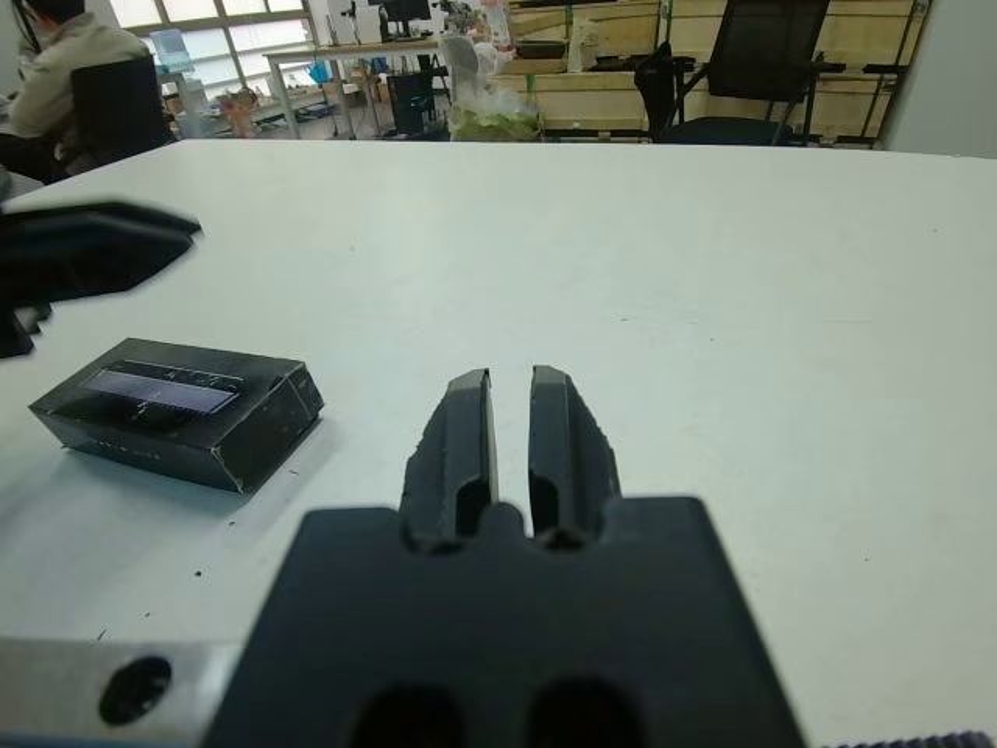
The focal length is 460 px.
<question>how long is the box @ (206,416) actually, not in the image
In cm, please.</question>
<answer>12.0</answer>
